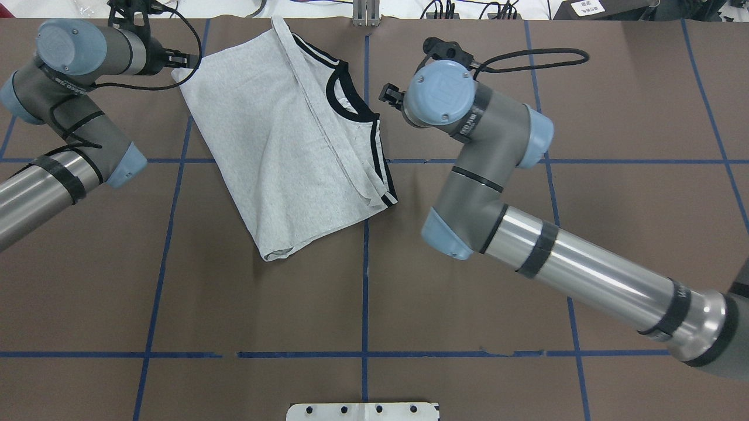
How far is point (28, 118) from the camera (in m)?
0.640
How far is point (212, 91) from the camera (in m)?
0.937
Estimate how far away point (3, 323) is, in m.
0.764
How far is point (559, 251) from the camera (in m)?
0.502
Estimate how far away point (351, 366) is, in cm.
75.1
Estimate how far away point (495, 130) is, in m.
0.519
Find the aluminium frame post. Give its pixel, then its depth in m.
(366, 13), 0.991 m
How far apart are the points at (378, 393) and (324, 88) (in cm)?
66.8
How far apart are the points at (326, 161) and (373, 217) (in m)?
0.163
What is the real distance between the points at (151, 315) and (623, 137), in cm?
106.4
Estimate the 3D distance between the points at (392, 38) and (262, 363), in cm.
79.9
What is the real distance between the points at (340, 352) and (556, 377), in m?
0.397
